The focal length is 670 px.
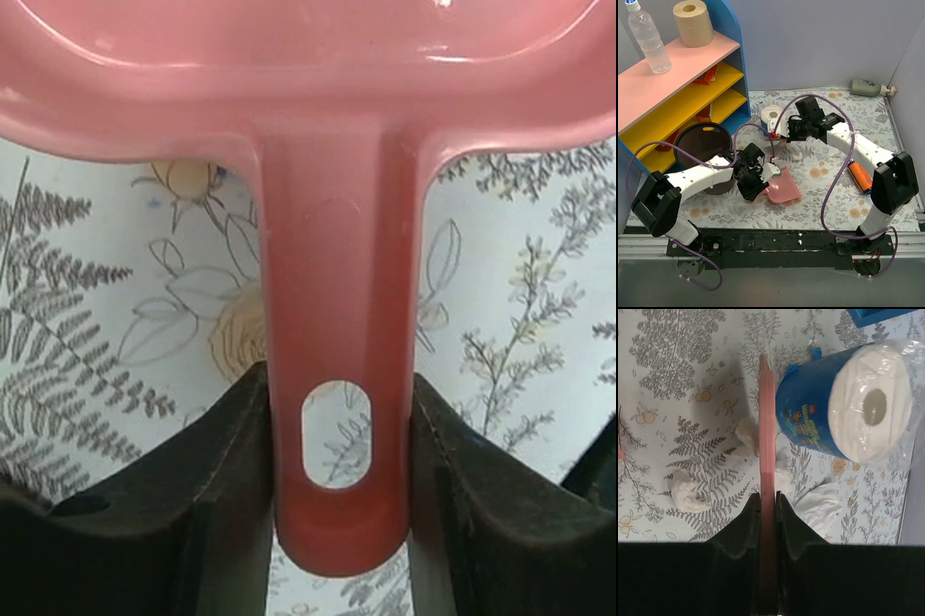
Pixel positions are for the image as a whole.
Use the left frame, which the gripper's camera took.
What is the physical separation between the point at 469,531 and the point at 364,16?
0.287ft

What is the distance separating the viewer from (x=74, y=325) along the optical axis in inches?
6.84

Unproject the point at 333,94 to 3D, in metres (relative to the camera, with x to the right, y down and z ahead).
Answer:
(0.004, -0.036, 0.112)

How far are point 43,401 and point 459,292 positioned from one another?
117 millimetres

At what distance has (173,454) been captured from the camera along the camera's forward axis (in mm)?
94

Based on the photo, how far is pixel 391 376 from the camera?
0.117m

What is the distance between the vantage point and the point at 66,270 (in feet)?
0.543

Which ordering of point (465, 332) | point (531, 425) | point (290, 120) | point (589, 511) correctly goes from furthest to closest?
point (531, 425), point (465, 332), point (290, 120), point (589, 511)

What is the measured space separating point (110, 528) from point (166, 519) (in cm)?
2.8

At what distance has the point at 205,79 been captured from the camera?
0.379 ft

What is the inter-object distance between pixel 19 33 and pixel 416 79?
66 mm

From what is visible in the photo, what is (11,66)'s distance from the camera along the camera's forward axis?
10.6 centimetres

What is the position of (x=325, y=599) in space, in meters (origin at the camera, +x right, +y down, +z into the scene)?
(0.006, 0.108, 0.247)

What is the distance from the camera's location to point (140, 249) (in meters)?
0.165

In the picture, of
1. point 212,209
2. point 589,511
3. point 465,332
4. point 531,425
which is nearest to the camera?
point 589,511

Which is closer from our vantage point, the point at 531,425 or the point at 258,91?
the point at 258,91

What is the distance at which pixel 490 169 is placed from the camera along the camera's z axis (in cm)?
16.3

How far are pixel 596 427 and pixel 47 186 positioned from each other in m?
0.179

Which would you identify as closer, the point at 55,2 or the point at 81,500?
the point at 81,500

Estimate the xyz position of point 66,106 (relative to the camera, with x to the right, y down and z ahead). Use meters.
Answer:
(-0.037, -0.031, 0.105)

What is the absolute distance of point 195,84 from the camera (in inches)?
4.53

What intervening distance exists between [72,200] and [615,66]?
0.117m
